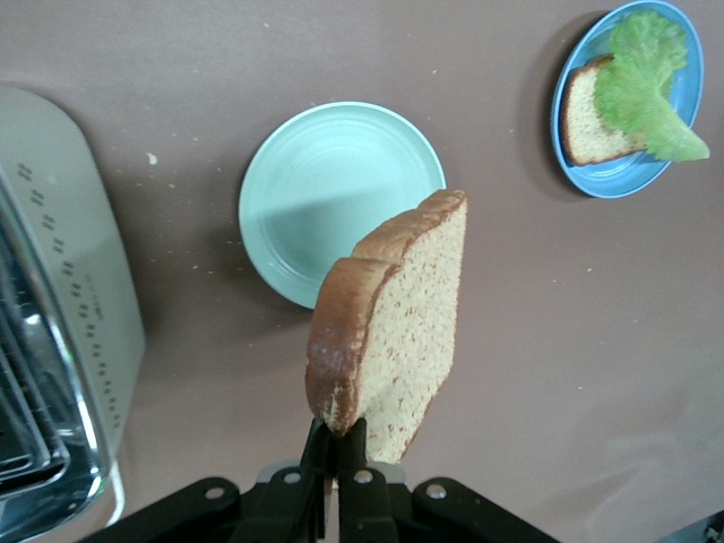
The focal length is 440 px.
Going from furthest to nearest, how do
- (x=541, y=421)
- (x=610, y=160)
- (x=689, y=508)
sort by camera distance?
(x=689, y=508) → (x=541, y=421) → (x=610, y=160)

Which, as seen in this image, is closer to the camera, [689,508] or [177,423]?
[177,423]

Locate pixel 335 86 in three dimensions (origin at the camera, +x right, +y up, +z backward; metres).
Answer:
(-0.027, 0.169, -0.388)

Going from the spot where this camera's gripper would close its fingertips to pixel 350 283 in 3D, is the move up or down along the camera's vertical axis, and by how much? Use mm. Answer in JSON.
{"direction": "up", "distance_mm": 60}

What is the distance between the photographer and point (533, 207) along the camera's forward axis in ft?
1.646

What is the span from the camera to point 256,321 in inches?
17.45

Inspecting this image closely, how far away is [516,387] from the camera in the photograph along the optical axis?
597 millimetres

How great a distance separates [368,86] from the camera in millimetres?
397

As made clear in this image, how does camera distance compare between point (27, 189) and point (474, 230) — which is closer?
point (27, 189)

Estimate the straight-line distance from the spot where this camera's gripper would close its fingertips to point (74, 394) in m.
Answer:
0.161

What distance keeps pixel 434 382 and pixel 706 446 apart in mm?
899

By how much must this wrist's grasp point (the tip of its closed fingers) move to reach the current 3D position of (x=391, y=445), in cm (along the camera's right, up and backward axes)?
(2.1, -0.7, -1.5)

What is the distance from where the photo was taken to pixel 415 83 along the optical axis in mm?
410

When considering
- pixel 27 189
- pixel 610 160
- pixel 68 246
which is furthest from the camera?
pixel 610 160

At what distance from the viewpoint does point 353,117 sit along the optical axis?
38.7cm

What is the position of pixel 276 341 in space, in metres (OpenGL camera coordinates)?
(-0.093, -0.068, -0.458)

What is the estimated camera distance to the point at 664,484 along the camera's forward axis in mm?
818

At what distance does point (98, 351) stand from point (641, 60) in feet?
1.747

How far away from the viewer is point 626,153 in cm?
48.7

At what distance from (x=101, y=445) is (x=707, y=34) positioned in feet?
2.283

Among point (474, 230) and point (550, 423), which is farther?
point (550, 423)

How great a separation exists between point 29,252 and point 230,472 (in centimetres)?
37.6

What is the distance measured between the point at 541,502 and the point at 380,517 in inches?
29.67

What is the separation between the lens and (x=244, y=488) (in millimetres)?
513

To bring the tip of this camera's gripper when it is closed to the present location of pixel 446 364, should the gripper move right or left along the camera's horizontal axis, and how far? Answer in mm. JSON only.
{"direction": "right", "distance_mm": 51}

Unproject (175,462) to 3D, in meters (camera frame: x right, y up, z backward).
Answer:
(-0.206, -0.201, -0.471)

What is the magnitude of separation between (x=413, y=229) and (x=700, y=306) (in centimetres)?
70.3
